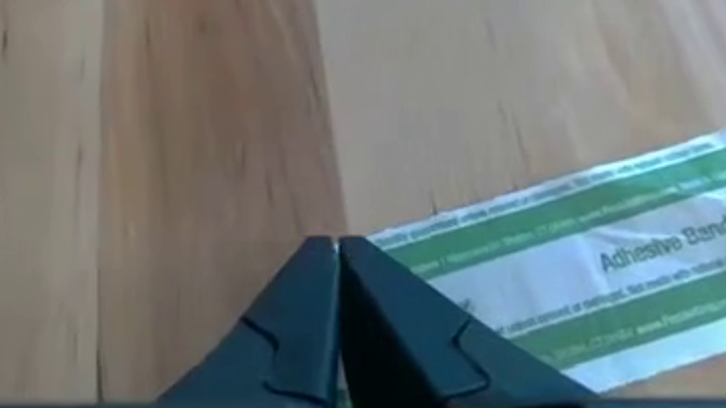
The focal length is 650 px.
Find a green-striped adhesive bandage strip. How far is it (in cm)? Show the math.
Position in the image: (614, 266)
Opposite edges: (572, 175), (634, 381)
Apparent size = √((634 - 572)² + (381 - 175)²) = 215 px
Real size ≈ 3.4 cm
Depth = focal length × real size / apparent size = 650 × 3.4 / 215 = 10.3 cm
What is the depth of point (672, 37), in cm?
12.1
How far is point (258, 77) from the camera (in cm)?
11.7
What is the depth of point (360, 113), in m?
0.115
